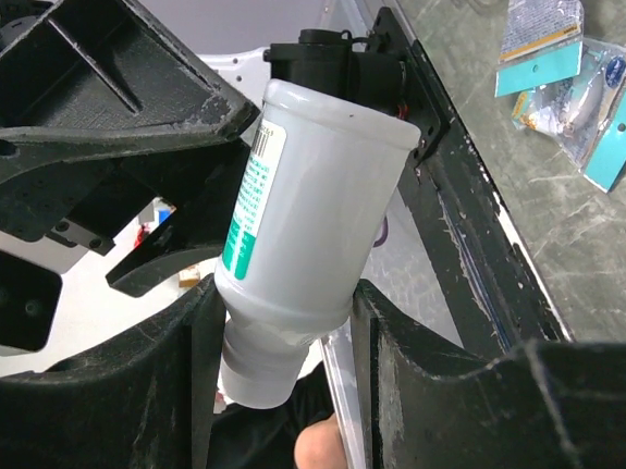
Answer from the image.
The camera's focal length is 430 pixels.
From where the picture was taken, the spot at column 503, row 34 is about 34cm away.
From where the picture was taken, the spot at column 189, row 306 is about 11cm away.
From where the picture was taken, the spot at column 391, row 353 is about 8cm away.
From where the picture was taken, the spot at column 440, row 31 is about 41cm away.
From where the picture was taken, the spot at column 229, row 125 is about 11cm away.
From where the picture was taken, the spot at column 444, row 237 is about 42cm away.
